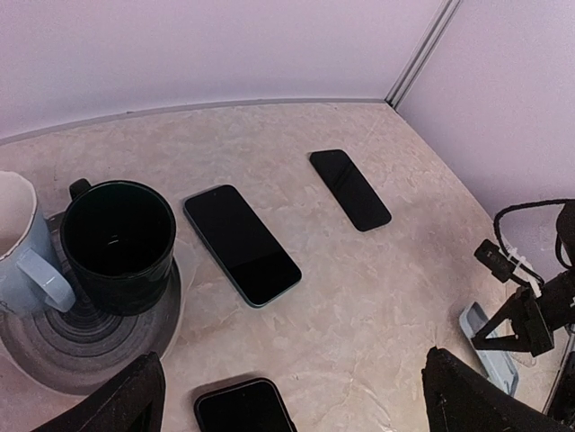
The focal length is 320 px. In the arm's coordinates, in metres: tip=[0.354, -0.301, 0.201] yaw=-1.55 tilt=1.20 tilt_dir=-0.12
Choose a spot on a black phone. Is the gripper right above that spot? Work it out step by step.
Black phone: pixel (250, 405)
Going straight down, the gripper lands at: (219, 415)
Error right in the image ≈ 0.026 m
Error up in the image ≈ 0.011 m
Image right, in the arm's axes = (cos(yaw), sin(yaw)) = (cos(-1.55), sin(-1.55)) = (0.021, -1.000)
Image up, in the arm's axes = (-sin(yaw), cos(yaw)) = (1.000, 0.021)
Move = error right × image right + error up × image up = 0.026 × (0.021, -1.000) + 0.011 × (1.000, 0.021) = (0.012, -0.026) m
New position = tip + move = (0.354, -0.301) + (0.012, -0.026) = (0.366, -0.327) m
Length of the move = √(0.012² + (-0.026)²) = 0.029 m
Lined up (within 0.02 m)? 0.029 ≥ 0.02, so no
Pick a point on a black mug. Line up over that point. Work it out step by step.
Black mug: pixel (119, 224)
Going straight down, the gripper lands at: (219, 415)
Error right in the image ≈ -0.111 m
Error up in the image ≈ 0.139 m
Image right, in the arm's axes = (cos(yaw), sin(yaw)) = (cos(-1.55), sin(-1.55)) = (0.021, -1.000)
Image up, in the arm's axes = (-sin(yaw), cos(yaw)) = (1.000, 0.021)
Move = error right × image right + error up × image up = -0.111 × (0.021, -1.000) + 0.139 × (1.000, 0.021) = (0.137, 0.114) m
New position = tip + move = (0.354, -0.301) + (0.137, 0.114) = (0.491, -0.187) m
Length of the move = √(0.137² + 0.114²) = 0.178 m
Lined up before moving (within 0.02 m)? 0.178 ≥ 0.02, so no
